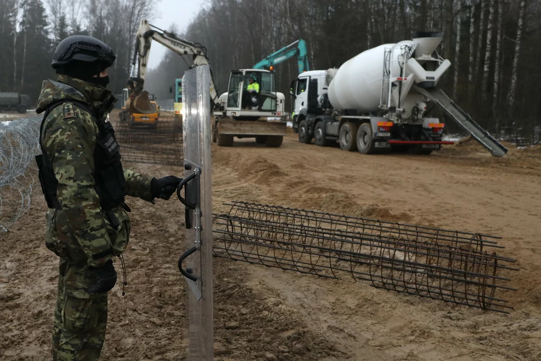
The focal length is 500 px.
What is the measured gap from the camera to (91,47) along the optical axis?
264cm

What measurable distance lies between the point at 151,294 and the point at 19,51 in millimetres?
56438

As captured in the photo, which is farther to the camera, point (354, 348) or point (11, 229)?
point (11, 229)

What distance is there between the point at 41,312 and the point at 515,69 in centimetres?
2123

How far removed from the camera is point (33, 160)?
11.9 metres

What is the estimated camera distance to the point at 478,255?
472 centimetres

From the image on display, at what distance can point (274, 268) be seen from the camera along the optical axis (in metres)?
5.46

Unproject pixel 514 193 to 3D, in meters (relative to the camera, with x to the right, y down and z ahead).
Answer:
(4.54, 0.25, 9.39)

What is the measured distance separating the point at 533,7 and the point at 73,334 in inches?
954

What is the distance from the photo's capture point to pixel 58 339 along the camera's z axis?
109 inches

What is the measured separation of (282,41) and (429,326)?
40007 mm

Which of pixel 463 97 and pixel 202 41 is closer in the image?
pixel 463 97

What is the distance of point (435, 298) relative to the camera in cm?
441

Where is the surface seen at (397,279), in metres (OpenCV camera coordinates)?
(1.30, 1.01, 5.16)

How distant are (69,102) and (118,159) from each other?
42 centimetres

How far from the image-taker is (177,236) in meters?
6.61

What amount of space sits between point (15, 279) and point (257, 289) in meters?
2.39

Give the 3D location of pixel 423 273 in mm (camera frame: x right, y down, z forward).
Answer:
(1303, 792, 4281)

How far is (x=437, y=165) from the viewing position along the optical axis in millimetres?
13336

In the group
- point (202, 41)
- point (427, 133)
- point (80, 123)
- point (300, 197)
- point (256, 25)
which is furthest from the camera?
point (202, 41)

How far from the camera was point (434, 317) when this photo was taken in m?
4.30

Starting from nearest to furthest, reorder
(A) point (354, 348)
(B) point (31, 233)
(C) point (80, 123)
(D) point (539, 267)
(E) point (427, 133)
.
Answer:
(C) point (80, 123), (A) point (354, 348), (D) point (539, 267), (B) point (31, 233), (E) point (427, 133)
